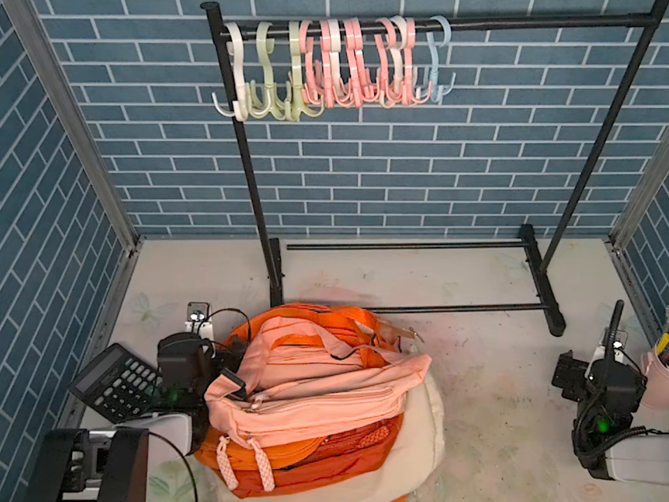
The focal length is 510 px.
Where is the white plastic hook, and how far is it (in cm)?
(238, 111), 72.4 cm
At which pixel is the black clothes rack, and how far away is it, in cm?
(272, 247), 122.1 cm
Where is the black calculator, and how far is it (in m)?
(121, 386), 0.956 m
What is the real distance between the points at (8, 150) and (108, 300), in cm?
42.3
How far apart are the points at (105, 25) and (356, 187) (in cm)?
55.8
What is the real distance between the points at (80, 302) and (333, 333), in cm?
54.6
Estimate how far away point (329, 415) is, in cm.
71.9
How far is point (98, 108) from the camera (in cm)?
100.4
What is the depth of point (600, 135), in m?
0.88
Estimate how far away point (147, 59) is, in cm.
93.2
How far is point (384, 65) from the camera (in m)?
0.74
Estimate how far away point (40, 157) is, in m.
0.93
